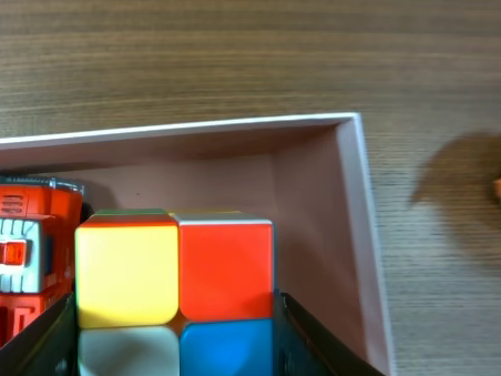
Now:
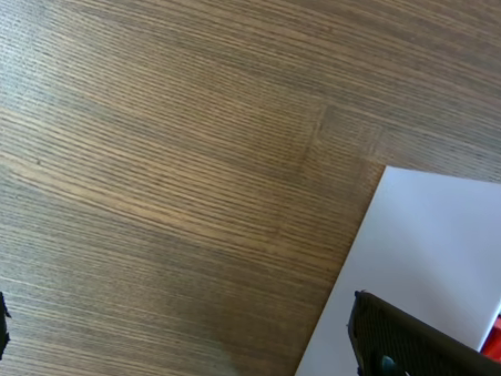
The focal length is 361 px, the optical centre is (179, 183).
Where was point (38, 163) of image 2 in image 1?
out of view
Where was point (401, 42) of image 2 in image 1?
[22, 39]
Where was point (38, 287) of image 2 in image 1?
out of view
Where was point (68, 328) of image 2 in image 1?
out of view
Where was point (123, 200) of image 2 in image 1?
out of view
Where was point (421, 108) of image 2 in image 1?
[68, 86]
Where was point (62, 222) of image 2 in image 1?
out of view
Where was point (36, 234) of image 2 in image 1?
out of view
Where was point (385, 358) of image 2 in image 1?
on the gripper
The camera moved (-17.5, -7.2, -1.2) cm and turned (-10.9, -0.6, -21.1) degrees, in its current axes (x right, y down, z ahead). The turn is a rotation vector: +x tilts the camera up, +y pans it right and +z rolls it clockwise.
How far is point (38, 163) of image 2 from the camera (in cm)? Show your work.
Same point in image 1: out of view, so can't triangulate
Depth ≈ 20.1 cm
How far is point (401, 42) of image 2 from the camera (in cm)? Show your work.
Same point in image 1: (22, 39)
Lens distortion: small
Without the rotation = (22, 39) rotated by (10.9, 0.6, 21.1) degrees = (91, -100)
Shift in x = 91 - 401 = -310 px
Pixels from centre = 91 - 179 = -88 px
Depth = (focal length * move right - pixels from centre * move ahead) / shift = (361 * (-17.5) - (-88) * (-1.2)) / (-310) = (-6317.5 - 105.6) / (-310) = -6423.1 / (-310) = 20.7 cm
